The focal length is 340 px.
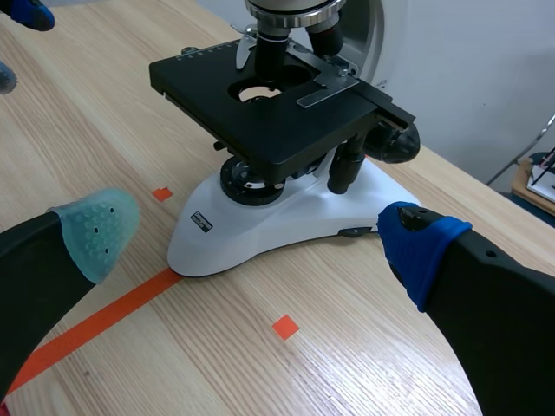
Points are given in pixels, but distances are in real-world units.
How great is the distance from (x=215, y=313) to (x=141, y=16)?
689 mm

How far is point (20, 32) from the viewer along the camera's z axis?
0.598m

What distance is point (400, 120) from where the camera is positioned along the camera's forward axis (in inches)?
10.01

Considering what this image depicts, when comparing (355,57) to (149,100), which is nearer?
(355,57)

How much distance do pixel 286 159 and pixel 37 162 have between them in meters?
0.364

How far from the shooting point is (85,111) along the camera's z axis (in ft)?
1.590

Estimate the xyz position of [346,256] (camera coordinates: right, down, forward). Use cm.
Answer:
(7.3, 5.8, 39.2)

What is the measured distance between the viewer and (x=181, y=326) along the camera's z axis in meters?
0.311

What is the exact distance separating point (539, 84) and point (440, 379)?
1.336 m

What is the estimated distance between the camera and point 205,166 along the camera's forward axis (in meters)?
0.451

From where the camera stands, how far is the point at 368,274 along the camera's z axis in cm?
38.1

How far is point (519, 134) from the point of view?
4.484 feet

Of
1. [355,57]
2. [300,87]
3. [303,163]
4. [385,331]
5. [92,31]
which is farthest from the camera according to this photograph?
[92,31]

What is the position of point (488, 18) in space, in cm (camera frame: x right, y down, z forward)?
(66.8, -61.0, 108.6)

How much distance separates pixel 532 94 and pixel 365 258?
4.198 ft

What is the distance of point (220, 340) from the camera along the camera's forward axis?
308 mm

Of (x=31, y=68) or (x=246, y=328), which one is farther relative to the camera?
(x=31, y=68)

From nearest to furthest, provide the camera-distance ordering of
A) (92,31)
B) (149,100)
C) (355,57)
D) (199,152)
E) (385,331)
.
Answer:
1. (355,57)
2. (385,331)
3. (199,152)
4. (149,100)
5. (92,31)

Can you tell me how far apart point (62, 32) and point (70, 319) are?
57.7 cm

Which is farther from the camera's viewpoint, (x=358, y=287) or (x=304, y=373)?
(x=358, y=287)

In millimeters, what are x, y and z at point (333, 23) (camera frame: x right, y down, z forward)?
(37, -134, 247)

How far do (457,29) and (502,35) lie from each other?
150 millimetres

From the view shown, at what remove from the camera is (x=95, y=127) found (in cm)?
46.6
